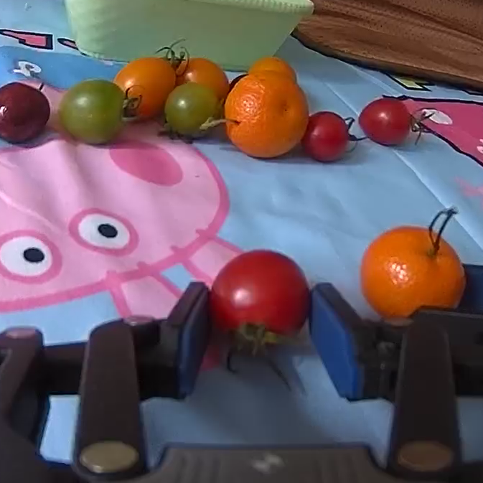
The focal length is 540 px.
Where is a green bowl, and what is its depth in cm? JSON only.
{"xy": [181, 20], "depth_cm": 30.8}
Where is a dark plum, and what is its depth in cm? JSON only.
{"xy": [18, 111], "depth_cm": 20.6}
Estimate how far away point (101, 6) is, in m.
0.29
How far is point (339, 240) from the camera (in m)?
0.22
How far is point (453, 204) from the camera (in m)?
0.28
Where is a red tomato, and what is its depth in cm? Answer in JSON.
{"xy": [260, 292], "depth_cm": 14.3}
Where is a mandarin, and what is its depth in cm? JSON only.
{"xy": [264, 113], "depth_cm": 24.4}
